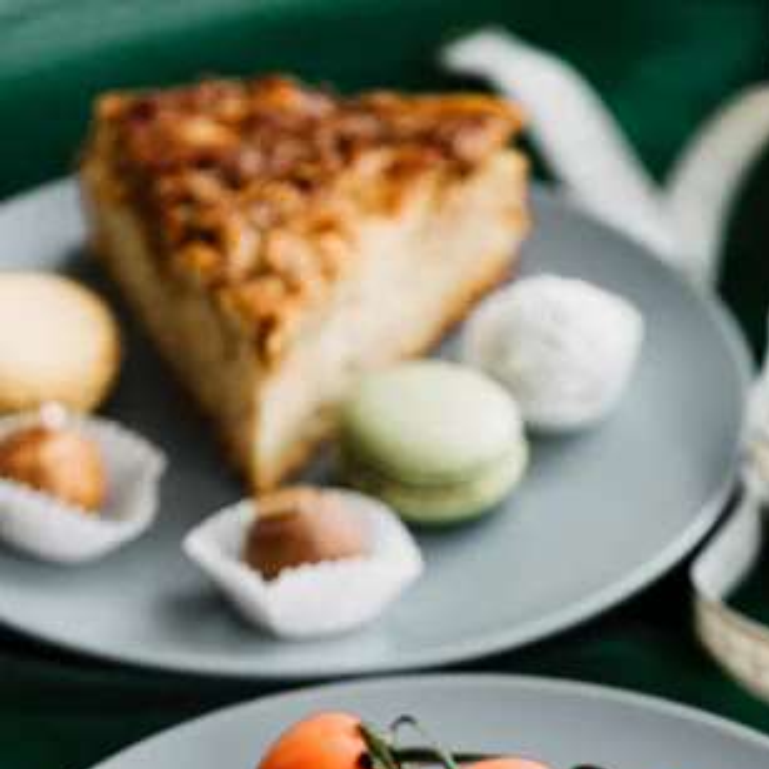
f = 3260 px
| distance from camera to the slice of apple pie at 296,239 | 0.864 metres |
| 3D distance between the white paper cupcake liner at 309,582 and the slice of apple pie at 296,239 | 0.130 metres |
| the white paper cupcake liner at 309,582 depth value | 0.776 metres |
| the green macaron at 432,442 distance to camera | 0.822 metres |
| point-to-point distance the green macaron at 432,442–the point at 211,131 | 0.138 metres |
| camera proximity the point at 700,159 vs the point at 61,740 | The point at 61,740 |
